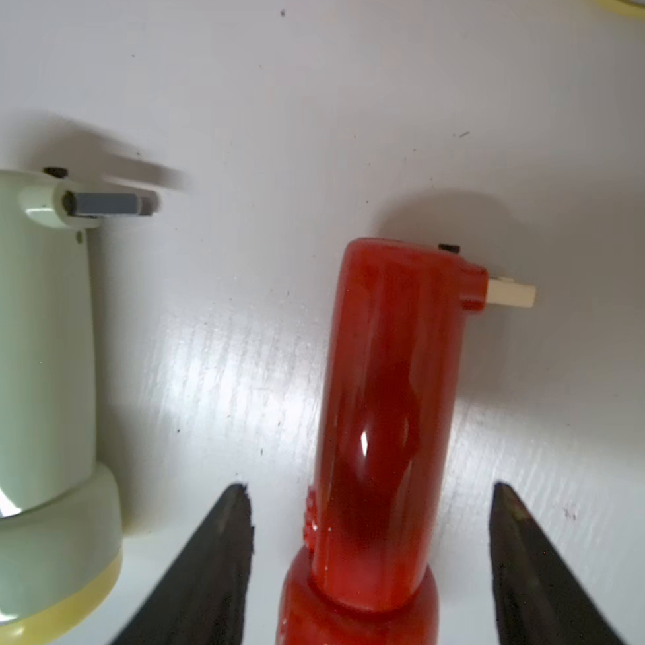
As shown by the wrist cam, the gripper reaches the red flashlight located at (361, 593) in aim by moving down.
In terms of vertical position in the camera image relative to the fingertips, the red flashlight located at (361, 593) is further down.
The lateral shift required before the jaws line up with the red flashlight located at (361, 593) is 0.003 meters to the left.
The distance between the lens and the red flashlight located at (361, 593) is 0.111 meters.
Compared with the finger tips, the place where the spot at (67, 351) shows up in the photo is higher.
